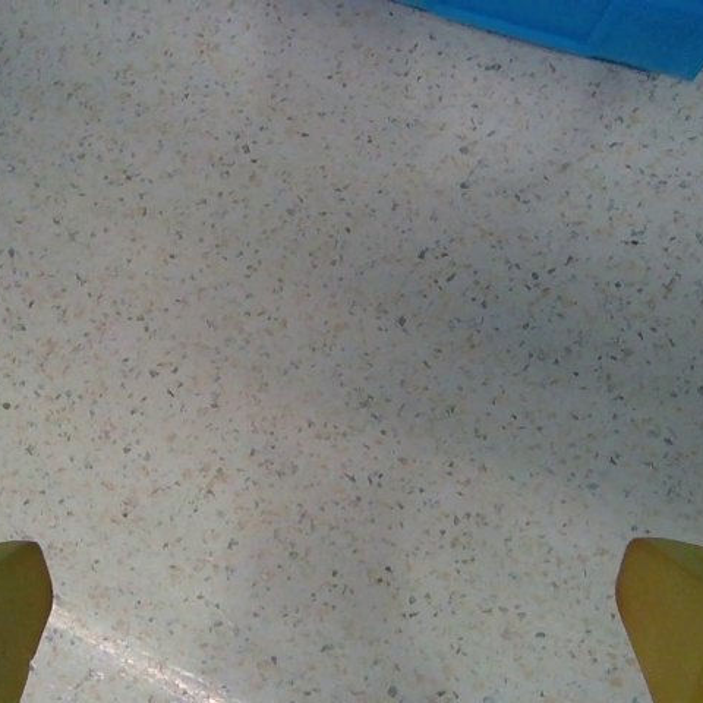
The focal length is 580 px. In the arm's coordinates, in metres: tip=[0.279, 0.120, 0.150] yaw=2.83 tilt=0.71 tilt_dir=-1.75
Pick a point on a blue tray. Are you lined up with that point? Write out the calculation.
Blue tray: pixel (670, 37)
Going straight down, the gripper lands at: (369, 528)
Gap right in the picture ~ 0.116 m
Gap up in the picture ~ 0.174 m
Picture right, in the arm's axes = (cos(yaw), sin(yaw)) = (cos(2.83), sin(2.83)) = (-0.952, 0.307)
Picture up, in the arm's axes = (-sin(yaw), cos(yaw)) = (-0.307, -0.952)
Move = gap right * picture right + gap up * picture up = 0.116 * (-0.952, 0.307) + 0.174 * (-0.307, -0.952) = (-0.164, -0.130) m
Goal = tip + move = (0.279, 0.120) + (-0.164, -0.130) = (0.115, -0.010) m
Distance to move = sqrt((-0.164)**2 + (-0.130)**2) = 0.209 m
Lined up (within 0.02 m)? 0.209 >= 0.02, so no
